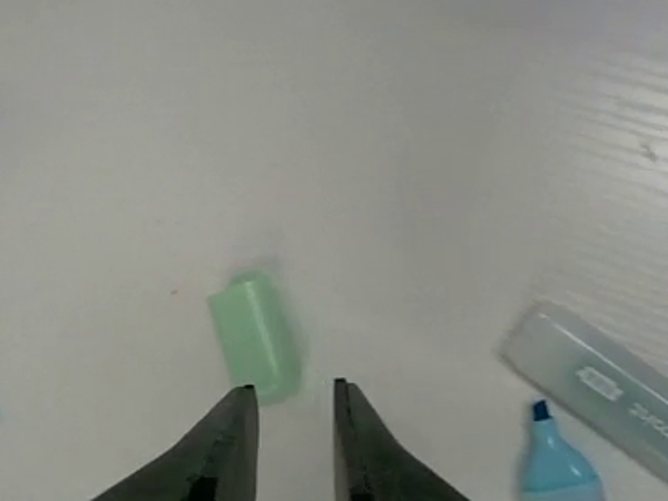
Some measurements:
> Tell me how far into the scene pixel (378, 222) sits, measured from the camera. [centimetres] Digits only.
24.7
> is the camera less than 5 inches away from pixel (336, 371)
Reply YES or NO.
NO
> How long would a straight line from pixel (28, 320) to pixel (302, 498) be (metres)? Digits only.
0.136
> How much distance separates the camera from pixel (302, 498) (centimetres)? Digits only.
25.0
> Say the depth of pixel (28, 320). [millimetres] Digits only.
291
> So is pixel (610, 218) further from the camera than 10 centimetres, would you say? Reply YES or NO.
YES
